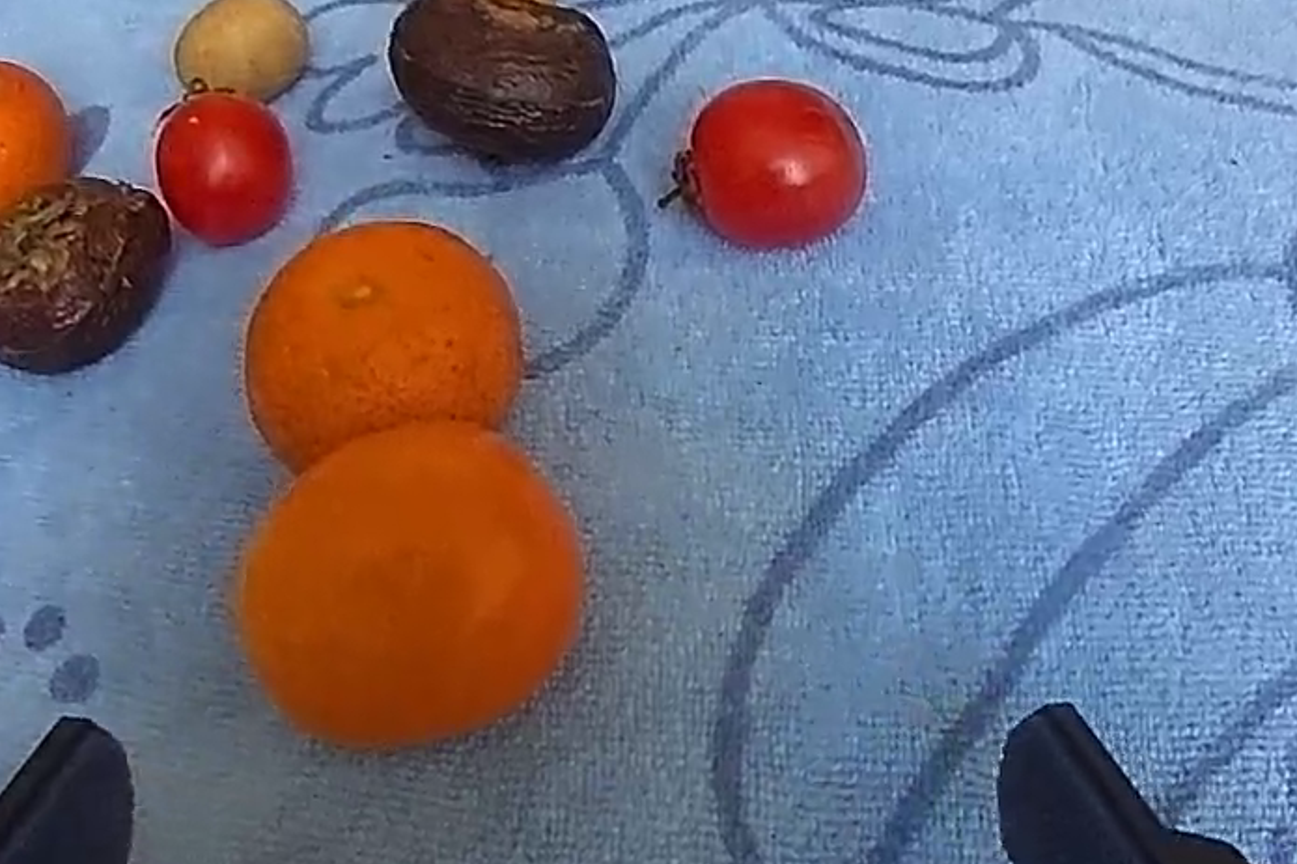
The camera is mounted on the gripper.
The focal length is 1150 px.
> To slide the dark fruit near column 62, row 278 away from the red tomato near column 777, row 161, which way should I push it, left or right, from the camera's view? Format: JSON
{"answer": "left"}
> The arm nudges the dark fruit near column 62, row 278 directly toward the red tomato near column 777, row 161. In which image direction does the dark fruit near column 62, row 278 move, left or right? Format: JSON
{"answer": "right"}
